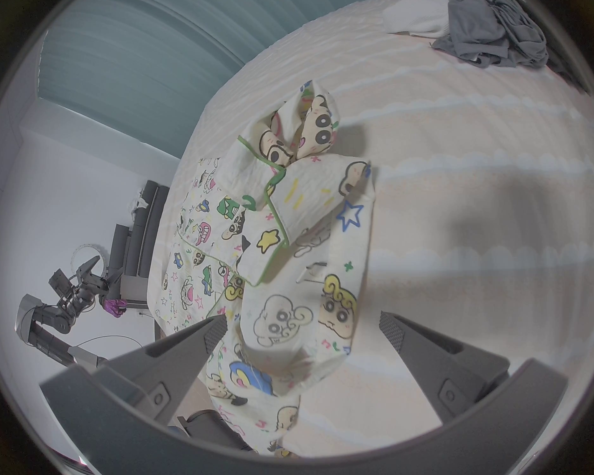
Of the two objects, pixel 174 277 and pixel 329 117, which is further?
pixel 174 277

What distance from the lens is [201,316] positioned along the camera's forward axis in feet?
0.778

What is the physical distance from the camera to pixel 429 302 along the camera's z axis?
0.088 m

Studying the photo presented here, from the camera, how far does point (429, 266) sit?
3.65 inches

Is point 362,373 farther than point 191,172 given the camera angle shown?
No

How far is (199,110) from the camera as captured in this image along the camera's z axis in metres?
1.243

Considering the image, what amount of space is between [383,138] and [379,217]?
0.266 ft

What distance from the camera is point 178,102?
109.6 centimetres

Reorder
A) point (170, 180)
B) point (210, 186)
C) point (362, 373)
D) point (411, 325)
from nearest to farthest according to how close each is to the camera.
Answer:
point (411, 325) < point (362, 373) < point (210, 186) < point (170, 180)

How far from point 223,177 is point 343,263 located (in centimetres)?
11.5

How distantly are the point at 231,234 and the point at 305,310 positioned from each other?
14.7 centimetres

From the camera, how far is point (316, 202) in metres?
0.108

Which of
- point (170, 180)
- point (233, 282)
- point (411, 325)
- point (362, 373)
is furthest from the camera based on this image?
point (170, 180)

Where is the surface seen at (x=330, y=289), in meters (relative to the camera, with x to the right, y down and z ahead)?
(0.027, 0.042, 0.128)

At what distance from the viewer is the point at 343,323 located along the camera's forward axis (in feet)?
0.379

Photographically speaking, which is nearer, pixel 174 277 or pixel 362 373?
pixel 362 373

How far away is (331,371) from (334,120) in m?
0.199

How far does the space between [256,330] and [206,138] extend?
68.1 cm

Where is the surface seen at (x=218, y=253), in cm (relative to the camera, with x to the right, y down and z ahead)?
(-12.1, 2.5, 23.7)

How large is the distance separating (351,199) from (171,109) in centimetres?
211.7

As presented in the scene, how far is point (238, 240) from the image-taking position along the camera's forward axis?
214mm

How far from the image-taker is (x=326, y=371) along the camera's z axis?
11.4cm

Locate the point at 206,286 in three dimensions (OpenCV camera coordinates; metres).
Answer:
(-0.150, 0.082, 0.247)
